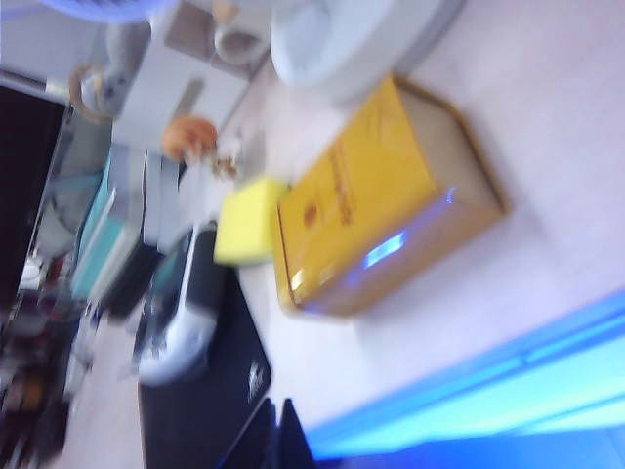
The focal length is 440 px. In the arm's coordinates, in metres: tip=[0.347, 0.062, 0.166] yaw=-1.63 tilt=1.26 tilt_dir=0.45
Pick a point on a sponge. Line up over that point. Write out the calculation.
Sponge: at (248, 210)
Going straight down, the gripper lands at: (613, 426)
Error right in the image ≈ -0.250 m
Error up in the image ≈ 0.181 m
Image right, in the arm's axes = (cos(yaw), sin(yaw)) = (cos(-1.63), sin(-1.63)) = (-0.059, -0.998)
Image up, in the arm's axes = (-sin(yaw), cos(yaw)) = (0.998, -0.059)
Move = error right × image right + error up × image up = -0.250 × (-0.059, -0.998) + 0.181 × (0.998, -0.059) = (0.195, 0.239) m
Target = tip + move = (0.347, 0.062) + (0.195, 0.239) = (0.542, 0.301) m
Distance to move = √(0.195² + 0.239²) = 0.308 m
Lined up before moving (within 0.02 m)? 0.308 ≥ 0.02, so no
